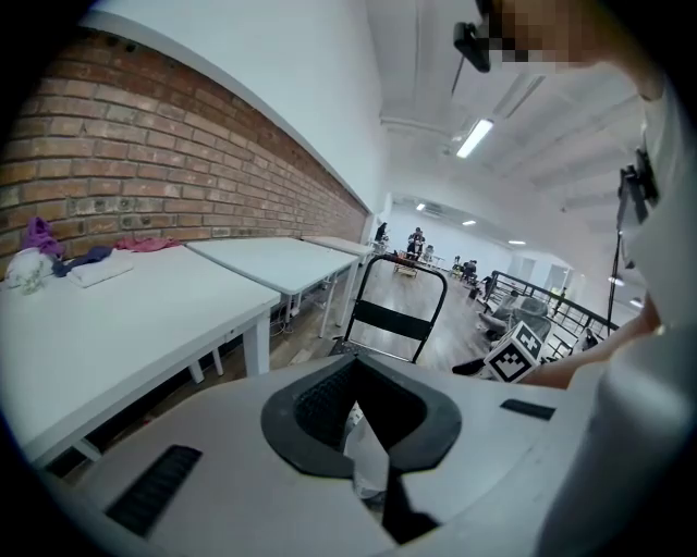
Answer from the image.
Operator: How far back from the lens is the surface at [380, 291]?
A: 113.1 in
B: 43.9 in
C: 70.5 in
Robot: A
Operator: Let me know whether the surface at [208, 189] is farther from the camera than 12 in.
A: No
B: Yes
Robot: B
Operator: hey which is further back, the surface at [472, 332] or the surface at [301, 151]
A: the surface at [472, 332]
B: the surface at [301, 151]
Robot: A
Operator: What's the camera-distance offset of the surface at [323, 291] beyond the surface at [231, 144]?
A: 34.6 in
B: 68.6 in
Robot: B
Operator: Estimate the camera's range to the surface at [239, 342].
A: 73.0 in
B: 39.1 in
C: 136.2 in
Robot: B
